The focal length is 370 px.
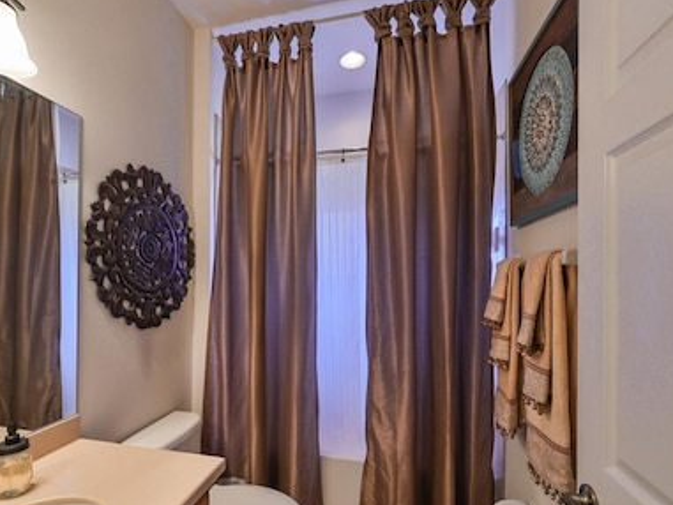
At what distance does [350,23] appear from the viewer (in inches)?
72.6

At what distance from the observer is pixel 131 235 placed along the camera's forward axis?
4.73 feet

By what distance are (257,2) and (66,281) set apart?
60.2 inches

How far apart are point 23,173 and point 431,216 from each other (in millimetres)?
1455

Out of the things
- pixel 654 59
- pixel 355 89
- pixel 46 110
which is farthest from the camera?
pixel 355 89

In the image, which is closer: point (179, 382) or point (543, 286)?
point (543, 286)

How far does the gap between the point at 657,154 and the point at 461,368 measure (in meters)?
1.19

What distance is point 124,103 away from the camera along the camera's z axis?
4.95 feet

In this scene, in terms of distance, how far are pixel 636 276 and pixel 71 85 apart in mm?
1674

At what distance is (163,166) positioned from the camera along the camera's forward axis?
170cm

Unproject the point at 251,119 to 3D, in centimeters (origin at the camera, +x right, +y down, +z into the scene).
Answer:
(-42, -64, 183)

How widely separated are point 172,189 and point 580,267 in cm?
164

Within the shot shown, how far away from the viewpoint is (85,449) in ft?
3.42

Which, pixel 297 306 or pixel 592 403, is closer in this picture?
pixel 592 403

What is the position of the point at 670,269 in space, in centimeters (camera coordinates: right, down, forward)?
(48, 3, 54)

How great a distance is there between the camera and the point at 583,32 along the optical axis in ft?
2.78

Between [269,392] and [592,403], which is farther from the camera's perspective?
[269,392]

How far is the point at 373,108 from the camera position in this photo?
173cm

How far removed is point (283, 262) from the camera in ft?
5.67

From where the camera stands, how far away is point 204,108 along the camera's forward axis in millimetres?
1950

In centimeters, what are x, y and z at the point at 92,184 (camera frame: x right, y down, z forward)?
(-90, -24, 134)

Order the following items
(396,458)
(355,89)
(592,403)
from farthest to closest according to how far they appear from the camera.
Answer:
(355,89), (396,458), (592,403)

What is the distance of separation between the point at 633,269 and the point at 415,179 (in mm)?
1101
